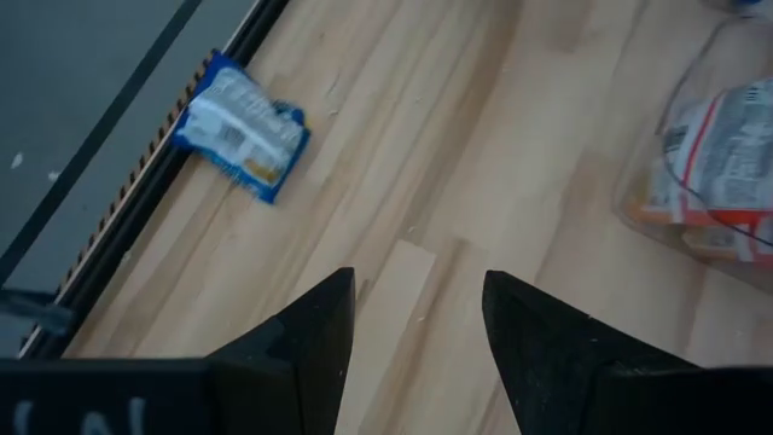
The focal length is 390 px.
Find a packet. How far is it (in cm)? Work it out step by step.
Location: (245, 128)
Opposite edges: (194, 96), (296, 161)
Span in pixels = √((296 − 194)² + (161 − 96)²) = 121 px
Real span ≈ 11.7 cm
Distance = focal length × real span / span in pixels = 390 × 11.7 / 121 = 37.7 cm
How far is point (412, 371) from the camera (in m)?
0.352
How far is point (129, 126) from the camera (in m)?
1.435
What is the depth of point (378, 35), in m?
0.455
